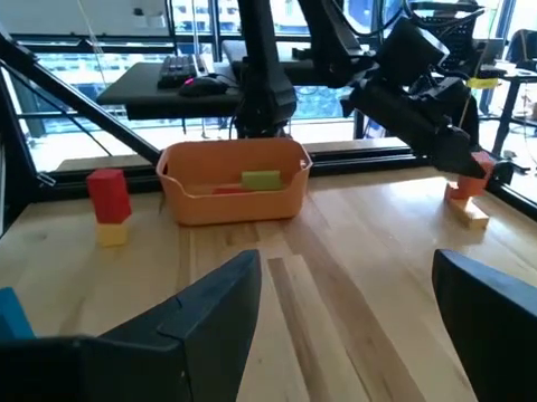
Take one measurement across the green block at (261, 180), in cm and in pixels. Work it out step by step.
True span ≈ 6.3 cm
Opposite edges: (242, 180), (281, 180)
Span in pixels = 281 − 242 = 39 px
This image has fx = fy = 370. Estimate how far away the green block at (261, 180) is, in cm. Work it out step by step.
Distance from the camera = focal length × true span ÷ span in pixels = 370 × 6.3 ÷ 39 = 59.8 cm
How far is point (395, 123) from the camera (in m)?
0.492
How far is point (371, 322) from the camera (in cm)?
35.7
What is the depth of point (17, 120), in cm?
49.3
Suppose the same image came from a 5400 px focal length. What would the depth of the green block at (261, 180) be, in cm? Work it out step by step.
Distance from the camera = focal length × true span ÷ span in pixels = 5400 × 6.3 ÷ 39 = 872.3 cm
